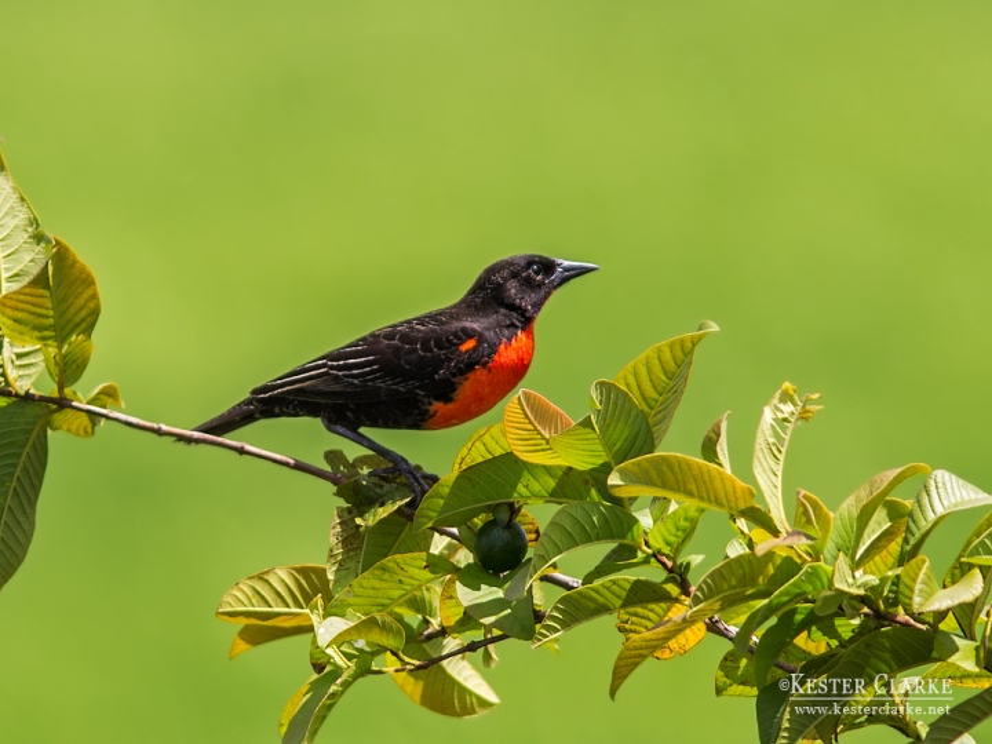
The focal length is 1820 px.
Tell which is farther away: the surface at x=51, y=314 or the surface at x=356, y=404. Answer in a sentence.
The surface at x=356, y=404 is the farther one.

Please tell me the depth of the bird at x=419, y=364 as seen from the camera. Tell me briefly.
0.720 metres, roughly.

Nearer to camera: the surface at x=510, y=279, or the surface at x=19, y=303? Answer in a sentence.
The surface at x=19, y=303 sits closer.

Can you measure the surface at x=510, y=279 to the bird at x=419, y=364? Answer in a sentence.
It's about 0.087 metres.

